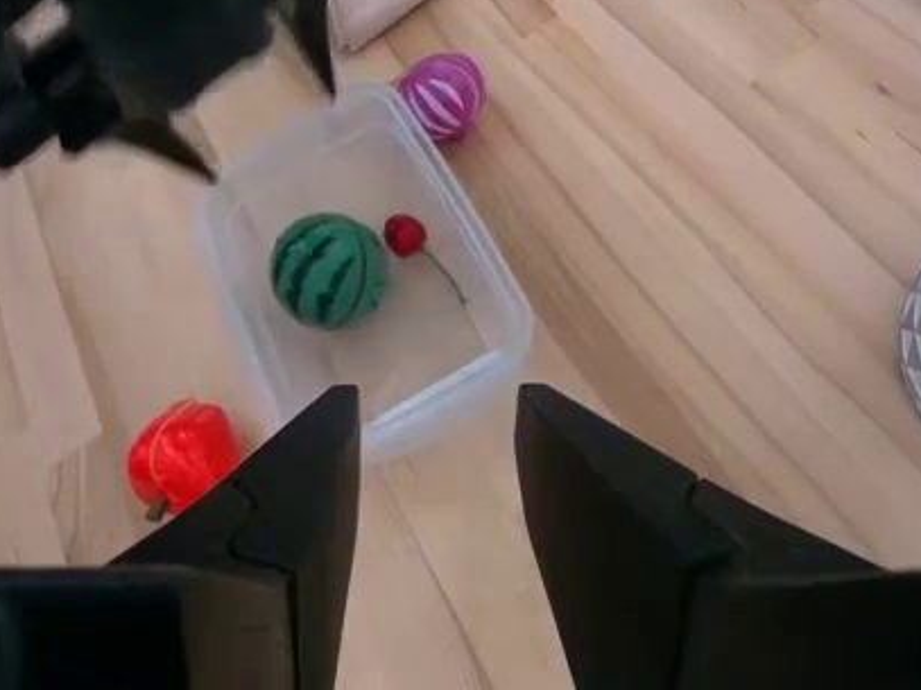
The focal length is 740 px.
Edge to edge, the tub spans 121mm.
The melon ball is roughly 61mm across.
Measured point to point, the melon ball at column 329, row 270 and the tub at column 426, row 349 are 69mm apart.
